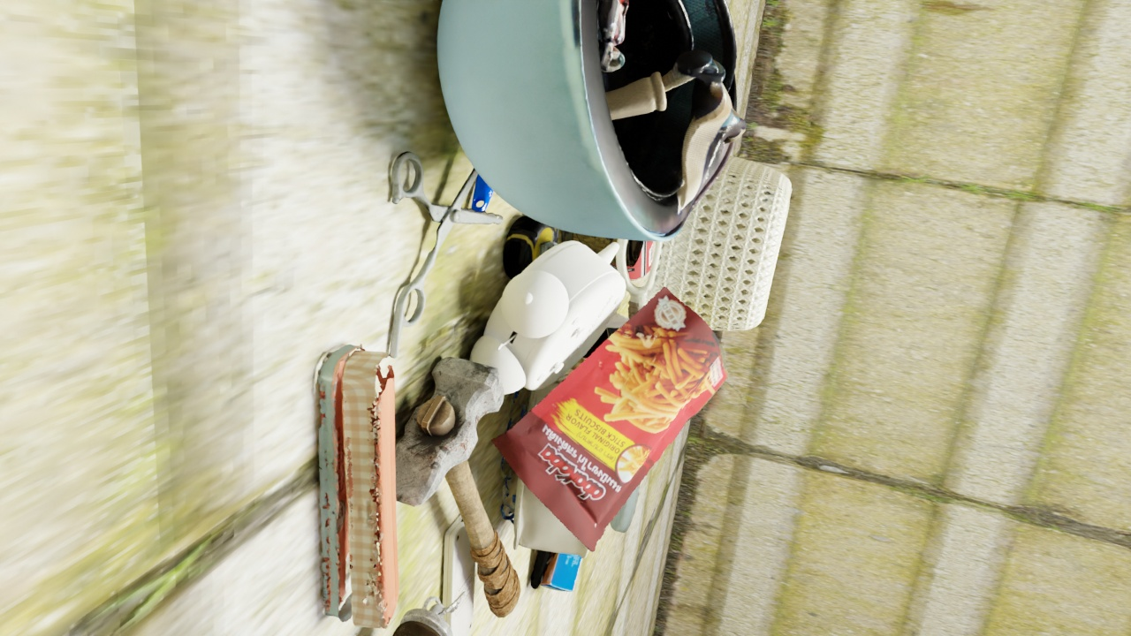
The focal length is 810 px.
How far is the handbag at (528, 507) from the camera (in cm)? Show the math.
Opposite edges: (535, 390), (567, 554)
Actual size ≈ 17.0 cm
Size in pixels = √((567 - 535)² + (554 - 390)²) = 167 px
Depth = focal length × actual size / size in pixels = 810 × 17.0 / 167 = 82.5 cm
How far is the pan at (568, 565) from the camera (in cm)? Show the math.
Opposite edges: (614, 329), (550, 588)
Actual size ≈ 31.4 cm
Size in pixels = √((614 - 550)² + (588 - 329)²) = 267 px
Depth = focal length × actual size / size in pixels = 810 × 31.4 / 267 = 95.3 cm
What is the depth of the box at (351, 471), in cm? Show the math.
Opposite edges: (355, 346), (359, 626)
Actual size ≈ 16.7 cm
Size in pixels = √((359 - 355)² + (626 - 346)²) = 280 px
Depth = focal length × actual size / size in pixels = 810 × 16.7 / 280 = 48.3 cm
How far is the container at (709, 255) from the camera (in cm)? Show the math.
Opposite edges: (754, 161), (713, 329)
Actual size ≈ 17.7 cm
Size in pixels = √((754 - 713)² + (329 - 161)²) = 173 px
Depth = focal length × actual size / size in pixels = 810 × 17.7 / 173 = 82.9 cm
